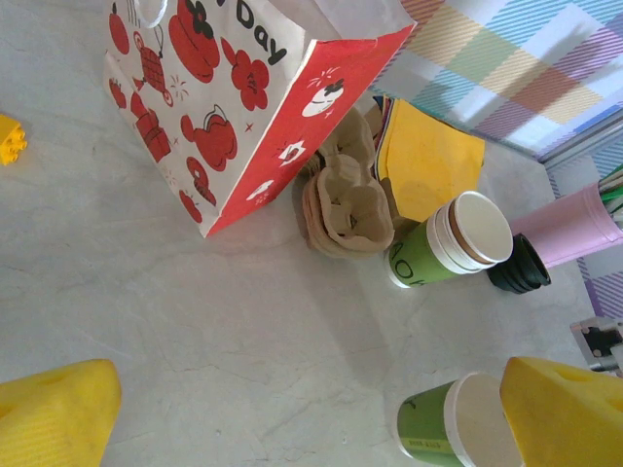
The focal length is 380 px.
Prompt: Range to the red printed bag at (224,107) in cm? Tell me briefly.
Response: 28.7 centimetres.

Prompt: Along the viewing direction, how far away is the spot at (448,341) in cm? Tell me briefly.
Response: Looks like 52.6 centimetres.

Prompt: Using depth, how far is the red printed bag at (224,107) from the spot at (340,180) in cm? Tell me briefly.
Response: Estimated: 20.4 centimetres.

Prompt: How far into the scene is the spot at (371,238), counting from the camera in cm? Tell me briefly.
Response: Maybe 46.3 centimetres.

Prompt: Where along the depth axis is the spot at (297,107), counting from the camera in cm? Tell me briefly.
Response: 27.0 centimetres, roughly.

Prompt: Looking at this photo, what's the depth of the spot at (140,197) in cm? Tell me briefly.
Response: Estimated at 40.1 centimetres.

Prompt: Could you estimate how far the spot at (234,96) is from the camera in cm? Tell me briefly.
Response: About 27.2 centimetres from the camera.

